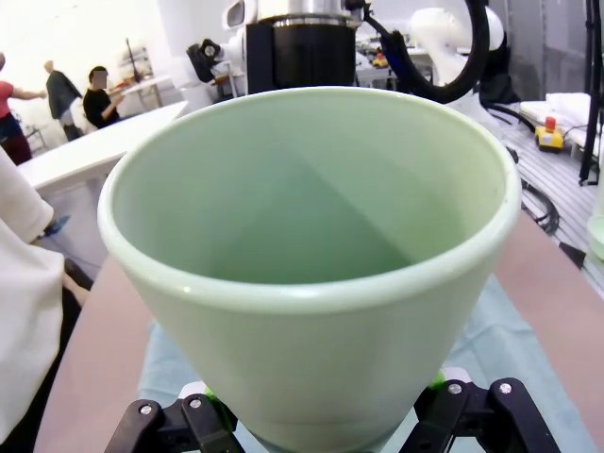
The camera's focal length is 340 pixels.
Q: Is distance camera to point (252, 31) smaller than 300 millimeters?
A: Yes.
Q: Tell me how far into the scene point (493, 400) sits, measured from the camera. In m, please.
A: Looking through the camera, point (493, 400) is about 0.084 meters away.
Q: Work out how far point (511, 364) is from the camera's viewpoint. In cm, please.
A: Looking through the camera, point (511, 364) is about 21.7 centimeters away.
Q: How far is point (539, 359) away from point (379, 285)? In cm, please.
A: The Euclidean distance from point (539, 359) to point (379, 285) measures 28.3 centimeters.
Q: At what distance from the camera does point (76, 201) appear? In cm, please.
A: The depth of point (76, 201) is 300.7 centimeters.
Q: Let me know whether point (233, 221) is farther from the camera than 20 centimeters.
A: No.
